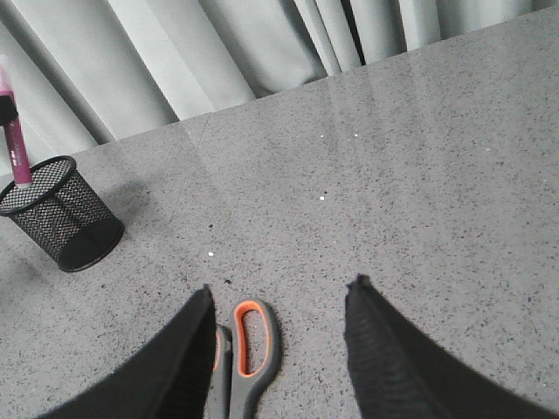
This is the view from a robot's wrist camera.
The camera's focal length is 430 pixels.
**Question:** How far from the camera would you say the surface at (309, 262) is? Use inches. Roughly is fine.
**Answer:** Depth: 14in.

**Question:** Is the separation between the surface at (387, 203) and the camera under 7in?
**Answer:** No

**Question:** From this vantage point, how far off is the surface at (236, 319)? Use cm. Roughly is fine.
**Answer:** About 33cm from the camera.

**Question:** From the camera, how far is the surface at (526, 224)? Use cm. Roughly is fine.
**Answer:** I'd estimate 31cm.

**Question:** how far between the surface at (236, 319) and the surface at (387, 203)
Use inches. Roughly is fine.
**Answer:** It comes to 6in.

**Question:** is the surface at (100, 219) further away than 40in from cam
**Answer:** No

